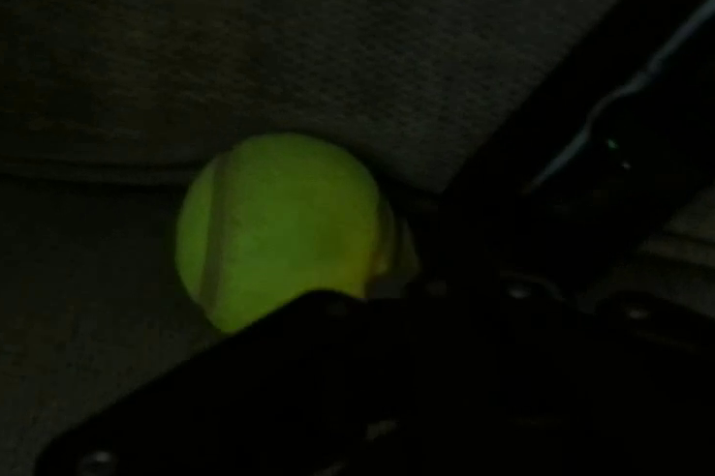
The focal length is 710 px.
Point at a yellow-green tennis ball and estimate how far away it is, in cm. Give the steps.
Pixel: (284, 221)
Opposite edges: (175, 251), (388, 201)
Size in pixels = √((388 − 175)² + (251 − 201)²) = 219 px
True size ≈ 5.9 cm
Depth = focal length × true size / size in pixels = 710 × 5.9 / 219 = 19.1 cm
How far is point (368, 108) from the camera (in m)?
0.194
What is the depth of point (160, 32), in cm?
19.4
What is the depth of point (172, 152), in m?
0.219
